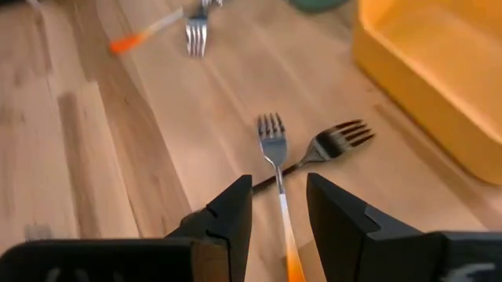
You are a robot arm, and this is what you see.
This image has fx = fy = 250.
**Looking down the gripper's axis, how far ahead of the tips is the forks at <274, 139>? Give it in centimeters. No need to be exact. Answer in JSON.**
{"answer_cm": 10}

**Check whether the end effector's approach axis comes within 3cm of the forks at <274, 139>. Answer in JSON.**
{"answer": true}

